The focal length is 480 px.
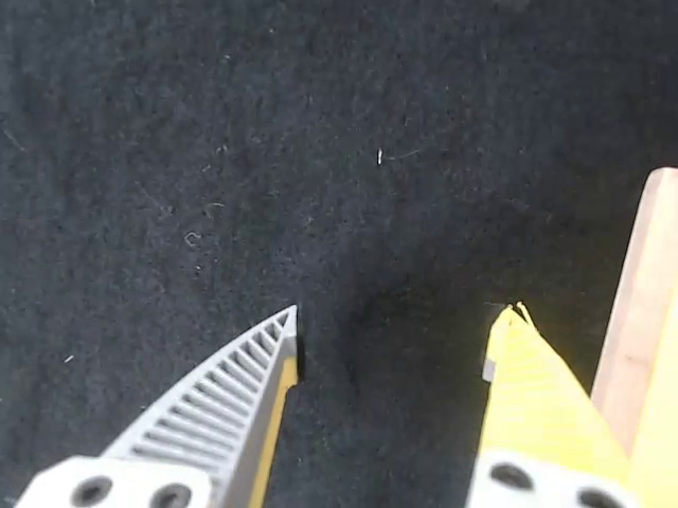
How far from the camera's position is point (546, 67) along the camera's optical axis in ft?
0.447

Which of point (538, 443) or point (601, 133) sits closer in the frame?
point (538, 443)

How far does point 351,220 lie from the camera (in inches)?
5.61

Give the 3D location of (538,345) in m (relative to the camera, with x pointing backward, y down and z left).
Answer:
(-0.108, 0.022, -0.047)

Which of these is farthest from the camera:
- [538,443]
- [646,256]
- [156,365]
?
[156,365]

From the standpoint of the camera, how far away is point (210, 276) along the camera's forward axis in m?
0.147

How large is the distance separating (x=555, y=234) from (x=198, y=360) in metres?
0.111

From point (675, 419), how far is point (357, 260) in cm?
9.3

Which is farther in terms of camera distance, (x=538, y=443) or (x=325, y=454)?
(x=325, y=454)

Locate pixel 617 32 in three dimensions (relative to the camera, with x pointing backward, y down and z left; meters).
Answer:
(-0.134, -0.060, -0.081)

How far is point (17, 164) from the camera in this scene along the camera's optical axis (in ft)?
0.510

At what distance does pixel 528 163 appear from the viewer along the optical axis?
0.448 ft

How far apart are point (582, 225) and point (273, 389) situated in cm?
9.6

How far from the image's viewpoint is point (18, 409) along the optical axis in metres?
0.155

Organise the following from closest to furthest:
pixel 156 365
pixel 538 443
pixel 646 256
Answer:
pixel 538 443 < pixel 646 256 < pixel 156 365

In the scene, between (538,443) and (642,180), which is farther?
(642,180)

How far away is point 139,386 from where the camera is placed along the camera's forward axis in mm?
150

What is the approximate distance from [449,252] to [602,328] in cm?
4.6

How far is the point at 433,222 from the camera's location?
14.0 centimetres

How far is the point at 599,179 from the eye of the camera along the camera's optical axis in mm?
134

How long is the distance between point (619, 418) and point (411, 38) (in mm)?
119

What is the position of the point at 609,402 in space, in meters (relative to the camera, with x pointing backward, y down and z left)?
(-0.128, 0.041, -0.075)

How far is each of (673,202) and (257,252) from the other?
0.116 m
